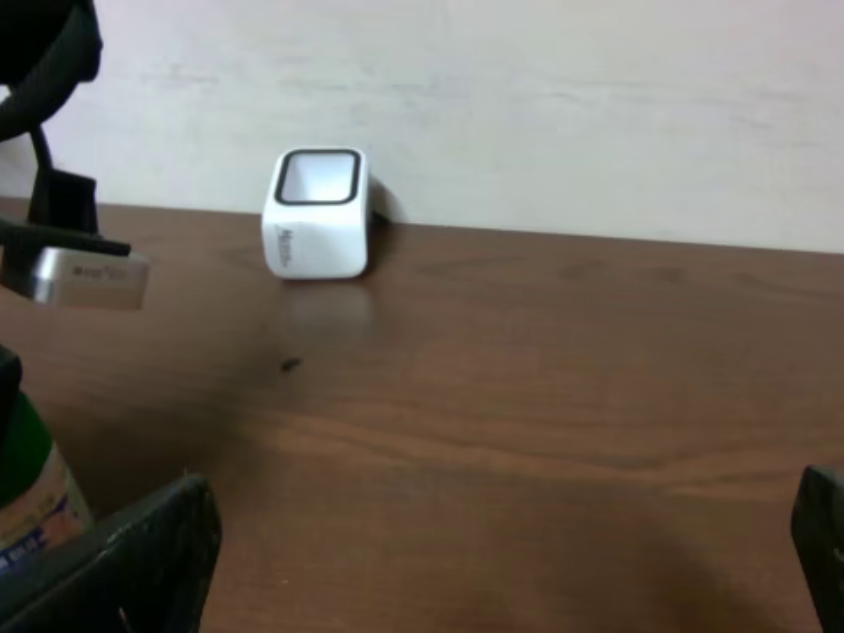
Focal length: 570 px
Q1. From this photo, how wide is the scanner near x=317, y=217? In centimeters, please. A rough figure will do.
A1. 9 cm.

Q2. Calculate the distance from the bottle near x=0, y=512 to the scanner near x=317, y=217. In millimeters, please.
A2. 309 mm.

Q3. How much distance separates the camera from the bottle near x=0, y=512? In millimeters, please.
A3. 214 mm.

